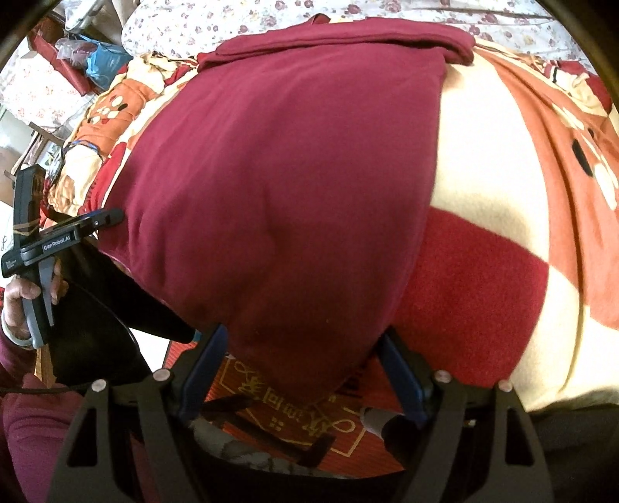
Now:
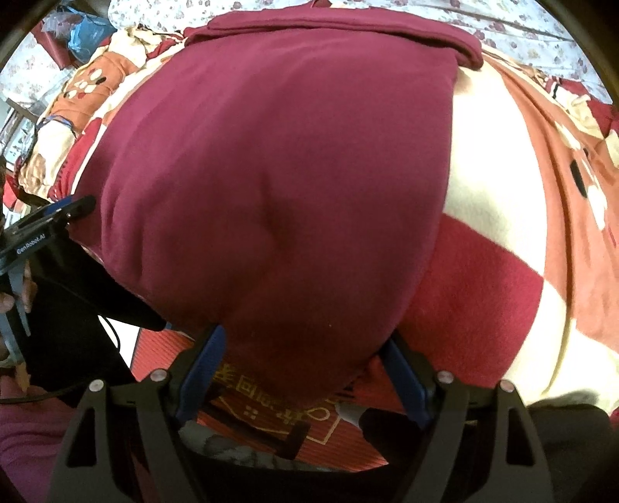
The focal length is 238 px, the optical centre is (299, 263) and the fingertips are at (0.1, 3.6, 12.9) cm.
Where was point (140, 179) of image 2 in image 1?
[162, 198]
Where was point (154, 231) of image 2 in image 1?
[175, 243]
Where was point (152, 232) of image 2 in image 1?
[173, 244]
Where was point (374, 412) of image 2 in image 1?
[394, 420]
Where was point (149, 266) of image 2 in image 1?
[171, 274]
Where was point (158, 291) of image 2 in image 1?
[178, 295]
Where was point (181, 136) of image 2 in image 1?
[196, 158]
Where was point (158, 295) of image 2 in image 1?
[177, 299]
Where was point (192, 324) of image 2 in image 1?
[206, 326]
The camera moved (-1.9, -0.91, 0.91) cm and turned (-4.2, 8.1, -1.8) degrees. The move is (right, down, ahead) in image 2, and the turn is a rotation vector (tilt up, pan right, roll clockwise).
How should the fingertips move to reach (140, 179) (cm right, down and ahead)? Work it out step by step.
Same point in image 1: (162, 198)
Lens distortion: too large to triangulate
Estimated depth ≈ 15.2 cm
Right of the camera ≈ -12.9 cm
Down from the camera ≈ -6.8 cm
From the fingertips = (right, down, depth) − fingertips = (-12.9, -6.8, 15.2) − (0.1, 3.6, 12.9) = (-13.0, -10.4, 2.3) cm
Between the fingers? no
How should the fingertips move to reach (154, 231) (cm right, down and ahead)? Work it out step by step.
Same point in image 1: (175, 243)
Lens distortion: too large to triangulate
Estimated depth ≈ 13.7 cm
Right of the camera ≈ -9.7 cm
Down from the camera ≈ -2.1 cm
From the fingertips = (right, down, depth) − fingertips = (-9.7, -2.1, 13.7) − (0.1, 3.6, 12.9) = (-9.8, -5.7, 0.8) cm
Between the fingers? no
